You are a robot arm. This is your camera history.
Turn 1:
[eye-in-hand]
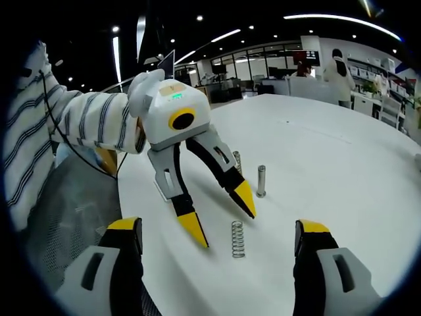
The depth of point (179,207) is 14.8 cm.
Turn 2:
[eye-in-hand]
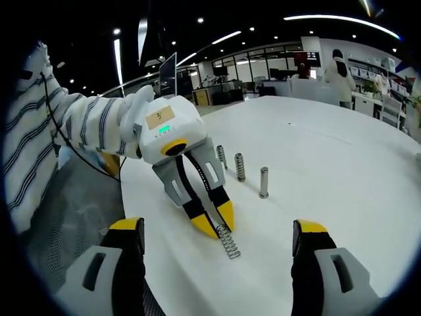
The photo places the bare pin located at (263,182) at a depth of 20.9 cm.
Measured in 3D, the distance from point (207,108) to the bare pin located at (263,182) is 469.7 cm.
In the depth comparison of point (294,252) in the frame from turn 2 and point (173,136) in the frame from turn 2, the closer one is point (294,252) in the frame from turn 2.
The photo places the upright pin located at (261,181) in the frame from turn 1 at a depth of 20.6 cm.
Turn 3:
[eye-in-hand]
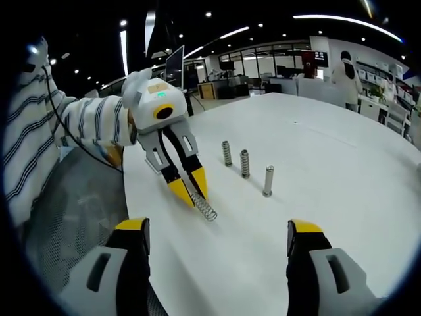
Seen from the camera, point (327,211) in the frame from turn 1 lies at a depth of 16.0 cm.
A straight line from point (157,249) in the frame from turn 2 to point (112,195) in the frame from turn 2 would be 22.9 cm long.
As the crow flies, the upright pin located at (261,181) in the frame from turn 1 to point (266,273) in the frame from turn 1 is 13.5 cm.
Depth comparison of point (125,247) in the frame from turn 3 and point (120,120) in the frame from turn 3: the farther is point (120,120) in the frame from turn 3.
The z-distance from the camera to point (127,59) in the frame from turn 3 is 337.3 cm.
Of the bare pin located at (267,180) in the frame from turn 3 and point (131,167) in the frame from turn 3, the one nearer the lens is the bare pin located at (267,180) in the frame from turn 3.
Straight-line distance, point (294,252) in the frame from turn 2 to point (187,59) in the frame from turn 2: 659.0 cm.
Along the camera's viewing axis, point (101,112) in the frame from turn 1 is 16.3 cm out.
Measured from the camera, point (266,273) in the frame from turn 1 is 11.9 cm away.
